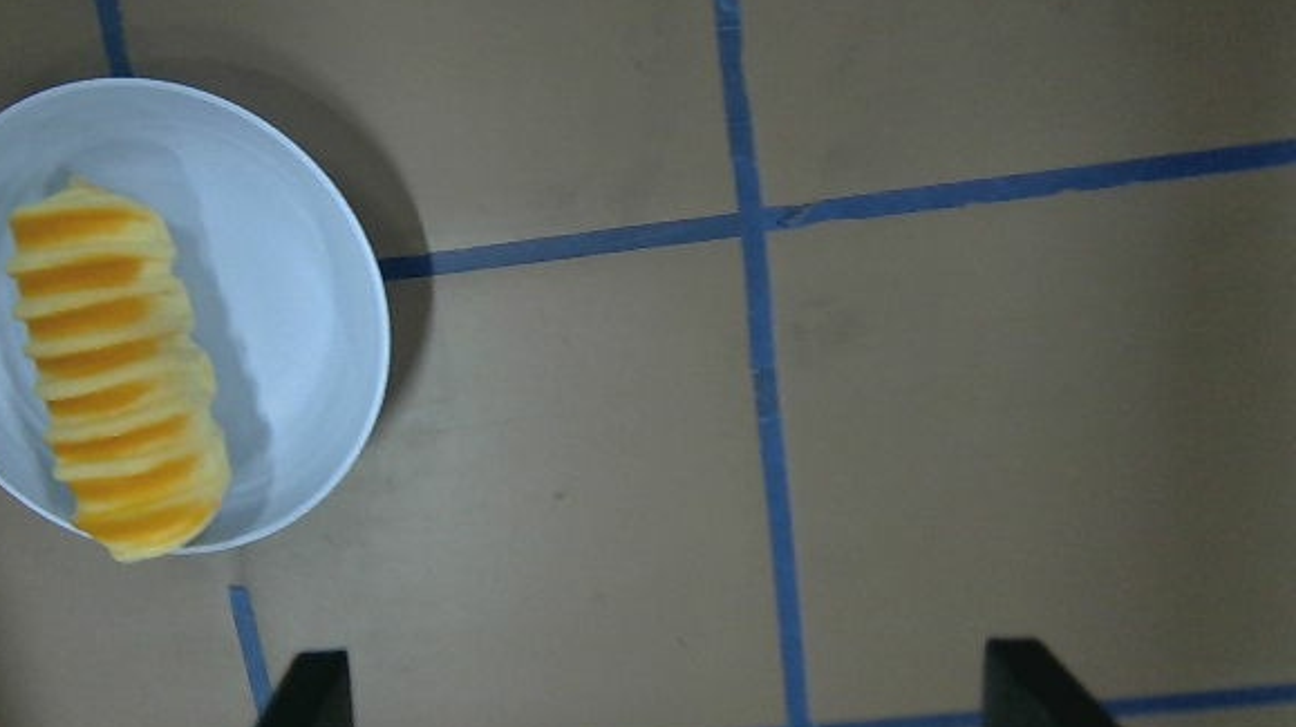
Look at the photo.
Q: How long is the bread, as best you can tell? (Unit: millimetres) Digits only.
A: 153
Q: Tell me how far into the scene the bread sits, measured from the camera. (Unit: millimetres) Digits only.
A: 405
